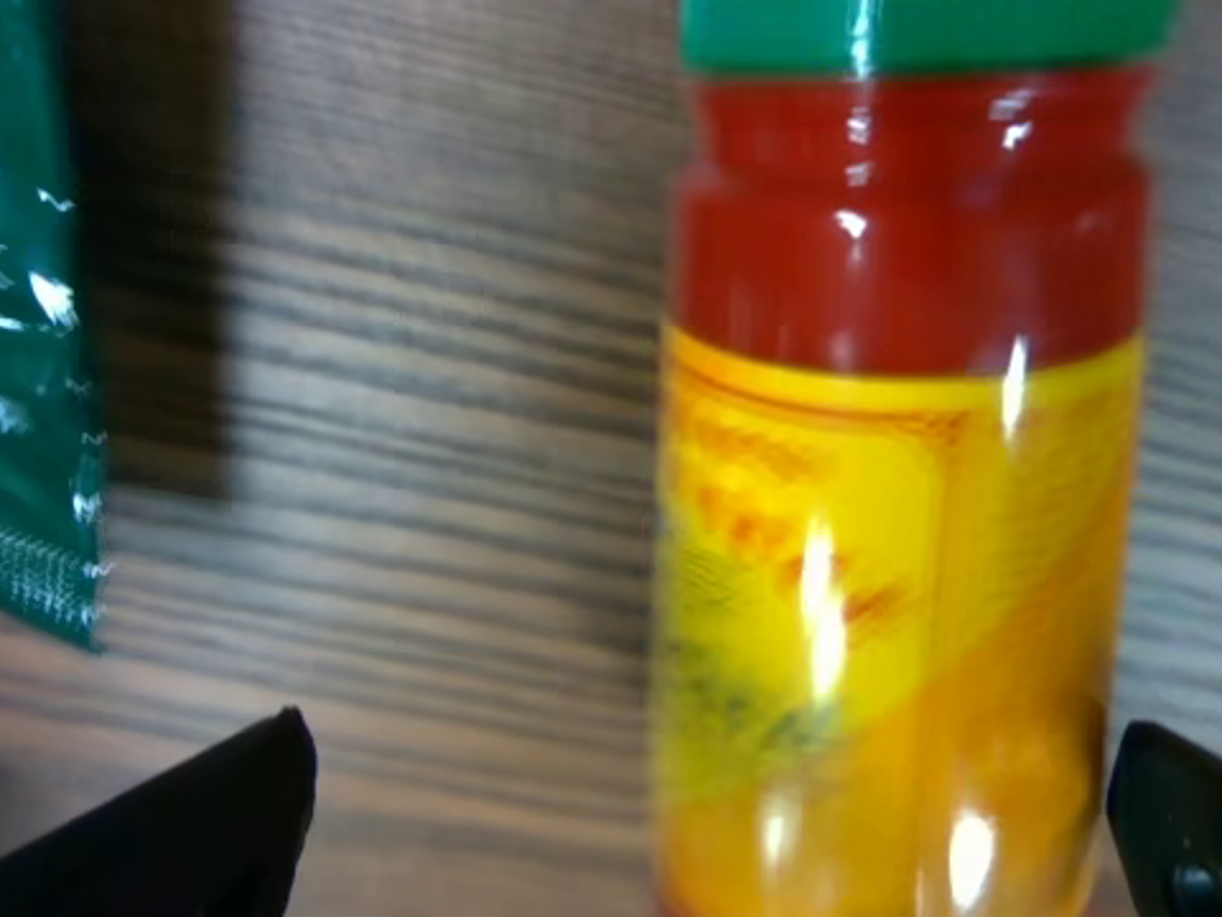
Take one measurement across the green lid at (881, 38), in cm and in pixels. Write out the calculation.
True size ≈ 5.3 cm
Endpoints: (683, 38), (1164, 38)
Size in the image = 1164 - 683 = 481 px
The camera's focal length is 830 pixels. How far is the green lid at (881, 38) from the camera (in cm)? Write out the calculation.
Distance = focal length · true size / size in the image = 830 · 5.3 / 481 = 9.1 cm
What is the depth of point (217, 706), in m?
0.164
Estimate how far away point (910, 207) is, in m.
0.082
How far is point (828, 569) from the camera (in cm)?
8.7
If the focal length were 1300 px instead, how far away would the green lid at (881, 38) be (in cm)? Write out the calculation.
Distance = focal length · true size / size in the image = 1300 · 5.3 / 481 = 14.3 cm
